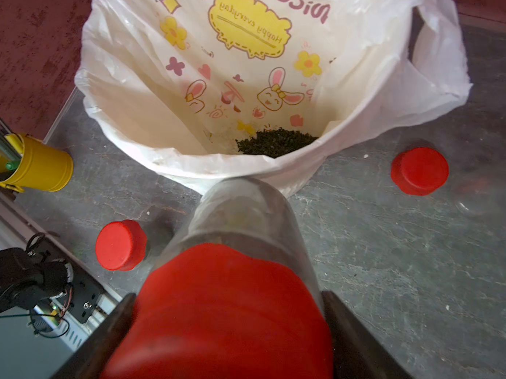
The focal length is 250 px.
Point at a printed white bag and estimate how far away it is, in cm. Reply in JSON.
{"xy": [228, 48], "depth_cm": 32.9}
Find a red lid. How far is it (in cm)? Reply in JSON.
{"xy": [420, 166], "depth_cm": 37.7}
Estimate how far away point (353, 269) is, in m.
0.394
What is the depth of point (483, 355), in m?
0.334
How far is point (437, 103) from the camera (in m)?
0.199
